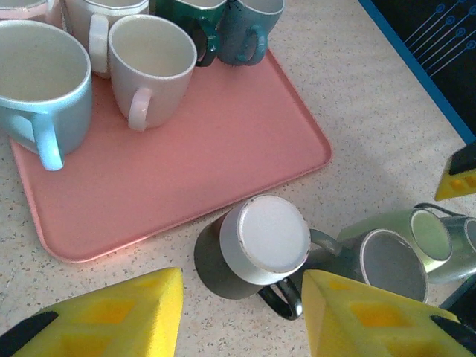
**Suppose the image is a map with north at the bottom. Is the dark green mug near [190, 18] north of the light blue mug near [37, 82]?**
no

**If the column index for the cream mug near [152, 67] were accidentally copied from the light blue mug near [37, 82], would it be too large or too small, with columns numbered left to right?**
too small

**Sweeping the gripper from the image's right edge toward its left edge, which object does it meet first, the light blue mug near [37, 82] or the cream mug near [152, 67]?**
the cream mug

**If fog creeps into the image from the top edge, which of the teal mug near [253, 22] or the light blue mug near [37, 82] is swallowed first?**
the teal mug

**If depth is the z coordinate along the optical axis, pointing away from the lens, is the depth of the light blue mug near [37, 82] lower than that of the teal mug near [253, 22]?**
yes

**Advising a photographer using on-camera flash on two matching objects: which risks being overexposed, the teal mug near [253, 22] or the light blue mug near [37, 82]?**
the light blue mug

